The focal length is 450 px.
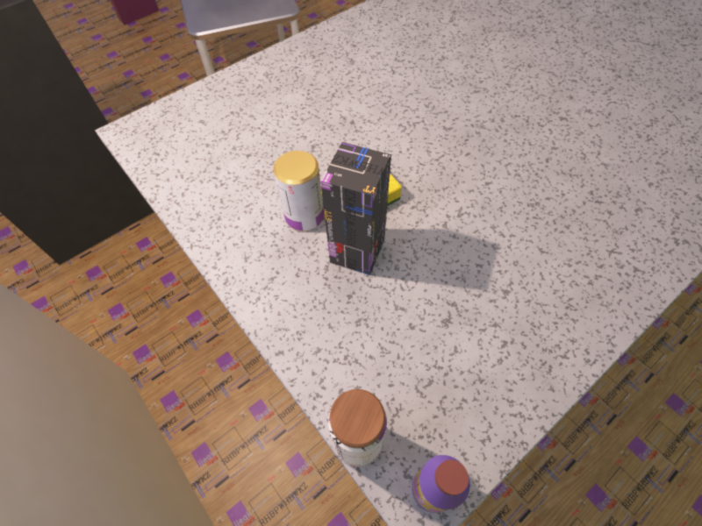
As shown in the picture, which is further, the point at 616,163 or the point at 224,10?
the point at 224,10

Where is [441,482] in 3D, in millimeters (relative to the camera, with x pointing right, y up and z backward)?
(85, -206, -421)

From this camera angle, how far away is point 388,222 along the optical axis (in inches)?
29.30

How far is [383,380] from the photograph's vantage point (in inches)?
23.93

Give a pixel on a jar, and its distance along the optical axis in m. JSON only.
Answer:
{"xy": [357, 427], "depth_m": 0.444}

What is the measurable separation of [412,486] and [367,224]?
1.054 ft

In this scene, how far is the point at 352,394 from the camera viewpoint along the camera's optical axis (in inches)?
18.16

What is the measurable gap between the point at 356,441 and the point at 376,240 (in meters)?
0.300

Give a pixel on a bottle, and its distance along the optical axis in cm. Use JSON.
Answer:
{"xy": [440, 484], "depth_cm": 42.0}

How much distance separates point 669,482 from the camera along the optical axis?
4.269ft

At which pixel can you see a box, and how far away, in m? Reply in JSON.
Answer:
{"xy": [355, 206], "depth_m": 0.558}

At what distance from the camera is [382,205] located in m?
0.607

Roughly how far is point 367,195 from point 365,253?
131mm

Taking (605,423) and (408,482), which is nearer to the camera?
(408,482)

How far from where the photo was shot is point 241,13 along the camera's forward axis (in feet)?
5.797

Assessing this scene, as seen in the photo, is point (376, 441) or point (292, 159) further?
point (292, 159)

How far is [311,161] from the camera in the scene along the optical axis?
25.67 inches

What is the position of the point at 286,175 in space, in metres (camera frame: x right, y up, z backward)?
(-0.092, 0.124, -0.639)

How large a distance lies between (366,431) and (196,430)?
1.136 meters

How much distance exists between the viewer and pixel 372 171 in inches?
21.53

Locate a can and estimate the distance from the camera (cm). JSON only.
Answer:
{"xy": [299, 189], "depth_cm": 64.6}
